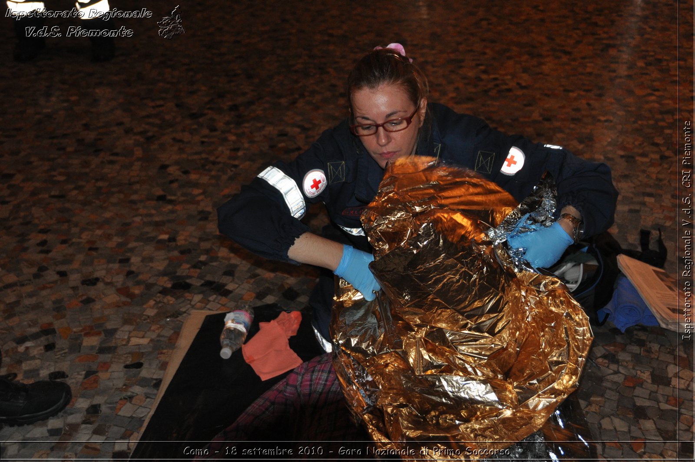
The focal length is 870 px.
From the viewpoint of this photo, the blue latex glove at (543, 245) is 1.63m away.
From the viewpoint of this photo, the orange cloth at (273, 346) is 1.94m away.
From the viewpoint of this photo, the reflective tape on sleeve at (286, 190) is 1.74m away.
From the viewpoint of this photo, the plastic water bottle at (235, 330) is 1.96m away.
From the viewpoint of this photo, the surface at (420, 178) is 1.56m away.
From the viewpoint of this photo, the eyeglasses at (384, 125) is 1.67m away.
